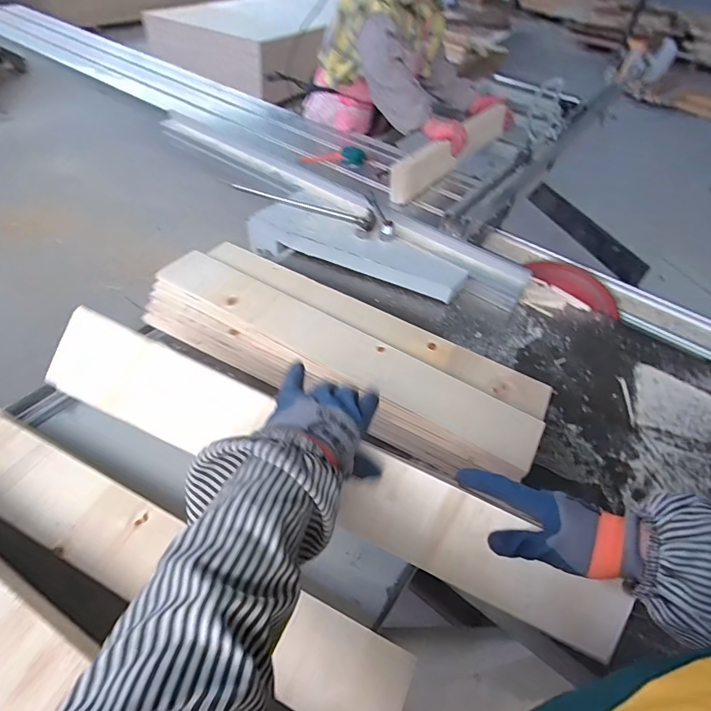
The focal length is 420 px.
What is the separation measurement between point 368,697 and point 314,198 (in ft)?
3.146

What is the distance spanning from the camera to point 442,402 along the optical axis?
60.4 cm

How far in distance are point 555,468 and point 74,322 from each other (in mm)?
682

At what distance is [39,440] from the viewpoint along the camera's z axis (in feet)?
1.820

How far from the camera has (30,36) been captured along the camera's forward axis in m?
1.901

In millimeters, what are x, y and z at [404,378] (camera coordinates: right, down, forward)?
(72, 33, 621)

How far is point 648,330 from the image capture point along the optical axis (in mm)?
954

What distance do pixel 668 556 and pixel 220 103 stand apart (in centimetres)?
169.6

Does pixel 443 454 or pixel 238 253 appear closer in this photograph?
pixel 443 454

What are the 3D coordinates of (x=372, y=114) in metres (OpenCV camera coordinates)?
(0.060, -0.823, 1.433)

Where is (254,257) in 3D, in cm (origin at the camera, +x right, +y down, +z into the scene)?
(-19.9, -19.3, 82.6)

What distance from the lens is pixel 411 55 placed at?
1.398m

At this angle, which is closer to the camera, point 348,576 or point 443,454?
point 348,576

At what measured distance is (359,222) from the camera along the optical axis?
3.126 feet

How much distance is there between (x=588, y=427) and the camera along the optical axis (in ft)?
2.315

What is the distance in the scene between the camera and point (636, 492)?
2.082 ft

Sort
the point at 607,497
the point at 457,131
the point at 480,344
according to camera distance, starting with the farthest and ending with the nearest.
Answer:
1. the point at 457,131
2. the point at 480,344
3. the point at 607,497

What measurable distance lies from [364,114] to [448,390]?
1.195m

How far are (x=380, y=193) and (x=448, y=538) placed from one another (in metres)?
0.962

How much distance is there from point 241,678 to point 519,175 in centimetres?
130.5

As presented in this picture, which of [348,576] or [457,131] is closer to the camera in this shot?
[348,576]

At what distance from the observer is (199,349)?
75.1cm

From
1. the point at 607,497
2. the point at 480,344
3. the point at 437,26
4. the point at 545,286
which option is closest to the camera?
the point at 607,497
